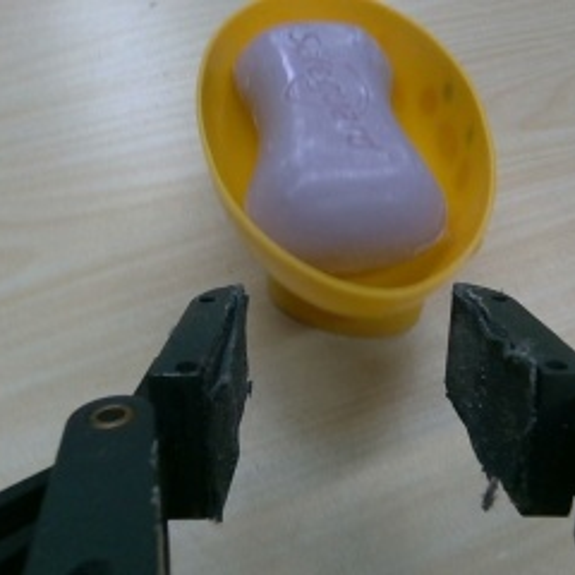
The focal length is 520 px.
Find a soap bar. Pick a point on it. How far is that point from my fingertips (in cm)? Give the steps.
Where the fingertips would meet: at (353, 322), depth ≈ 11.4 cm
Soap bar: at (346, 202), depth ≈ 12.4 cm
Forward = object depth - fingertip depth = 12.4 - 11.4 = 1.0 cm
Right of the fingertips ≈ -0.1 cm
Down from the fingertips ≈ -2.8 cm
Straight-line distance = √(forward² + right² + down²) = √(1.0² + (-0.1)² + (-2.8)²) = 3.0 cm
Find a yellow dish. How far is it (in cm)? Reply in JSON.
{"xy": [367, 305], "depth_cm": 12.8}
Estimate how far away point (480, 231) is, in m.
0.128
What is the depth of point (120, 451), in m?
0.061
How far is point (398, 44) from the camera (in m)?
0.165
